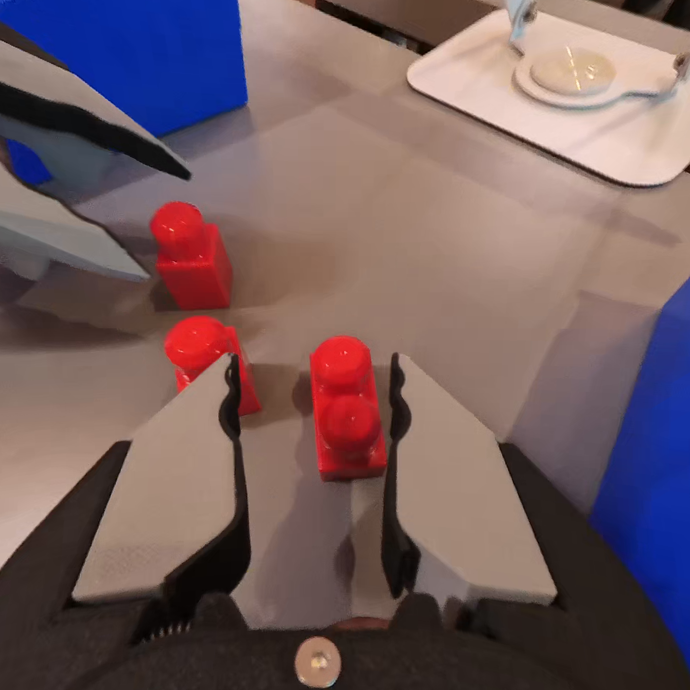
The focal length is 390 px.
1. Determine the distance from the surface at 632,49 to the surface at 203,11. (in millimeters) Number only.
353
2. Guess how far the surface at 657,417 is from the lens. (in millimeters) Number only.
167
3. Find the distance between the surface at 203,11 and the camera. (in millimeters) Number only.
295
